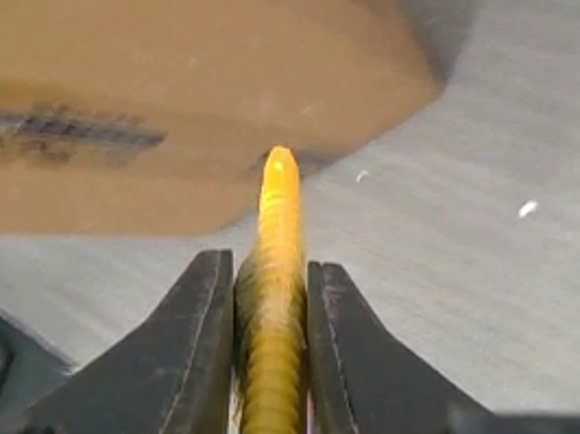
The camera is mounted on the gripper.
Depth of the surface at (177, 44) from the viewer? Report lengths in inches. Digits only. 9.4
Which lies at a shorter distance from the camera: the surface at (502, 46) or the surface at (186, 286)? surface at (186, 286)
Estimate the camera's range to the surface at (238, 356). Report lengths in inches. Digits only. 4.9
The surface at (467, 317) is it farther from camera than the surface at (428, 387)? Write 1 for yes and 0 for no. 1
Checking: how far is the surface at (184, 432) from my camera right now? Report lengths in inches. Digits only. 2.9
